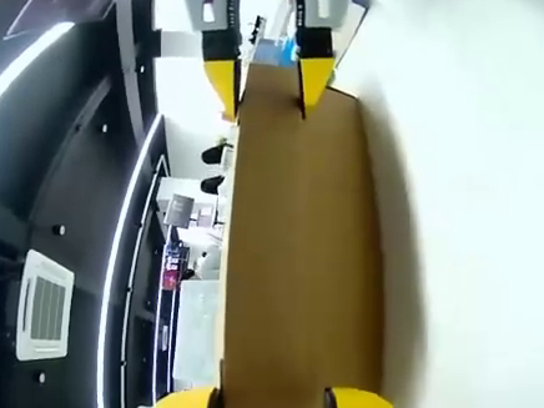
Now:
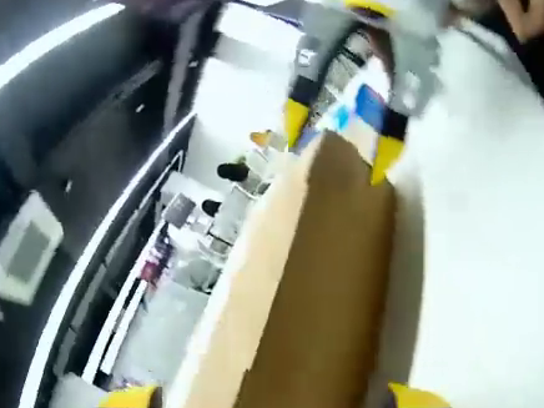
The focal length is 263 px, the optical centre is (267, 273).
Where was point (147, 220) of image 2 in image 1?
[154, 232]
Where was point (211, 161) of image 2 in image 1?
[194, 153]
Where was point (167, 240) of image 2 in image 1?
[180, 243]
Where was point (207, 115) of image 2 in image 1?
[174, 112]
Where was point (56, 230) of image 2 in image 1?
[67, 276]
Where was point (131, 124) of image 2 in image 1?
[102, 147]
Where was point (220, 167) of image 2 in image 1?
[204, 155]
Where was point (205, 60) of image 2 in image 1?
[153, 61]
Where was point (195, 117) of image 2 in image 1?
[163, 119]
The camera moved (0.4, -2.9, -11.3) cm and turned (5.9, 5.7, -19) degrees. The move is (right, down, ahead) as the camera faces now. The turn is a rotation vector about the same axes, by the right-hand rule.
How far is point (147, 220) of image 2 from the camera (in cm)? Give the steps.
Match in image 1: (154, 232)
Lens distortion: too large to triangulate
Depth ≈ 537.0 cm
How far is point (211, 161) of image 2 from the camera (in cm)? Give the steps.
Match in image 1: (194, 153)
Lens distortion: too large to triangulate
Depth ≈ 562.4 cm
